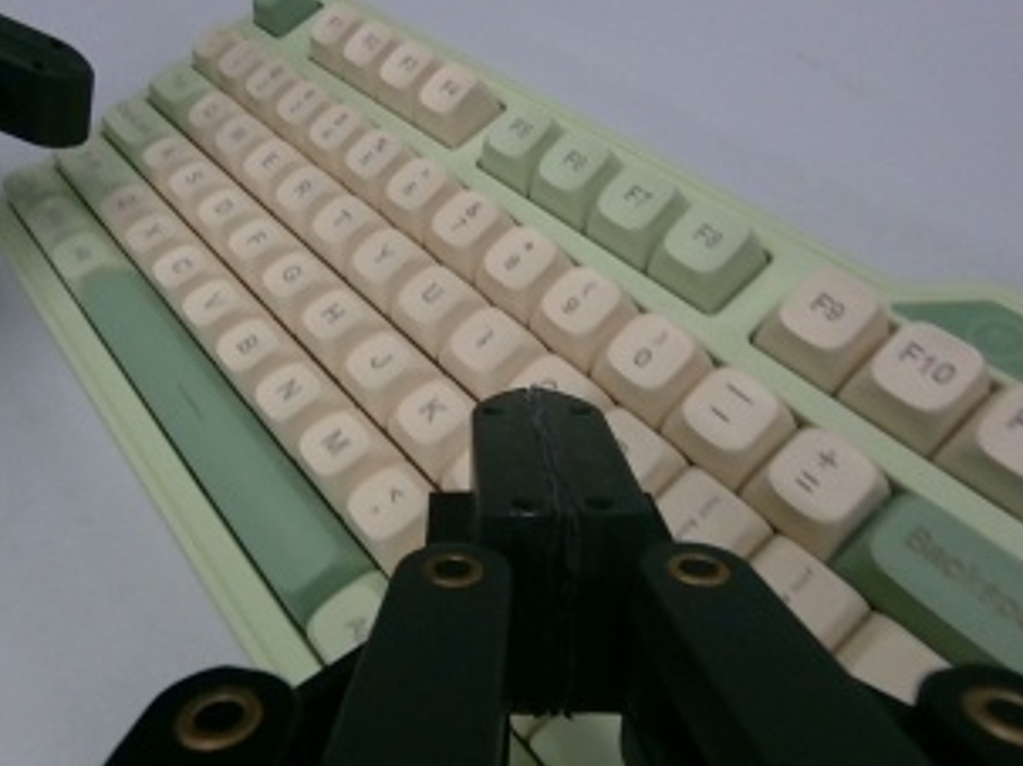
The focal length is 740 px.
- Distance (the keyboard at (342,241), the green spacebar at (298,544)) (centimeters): 7.9
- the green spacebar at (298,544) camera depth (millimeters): 142
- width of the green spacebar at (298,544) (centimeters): 1.7
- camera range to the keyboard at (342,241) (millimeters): 182
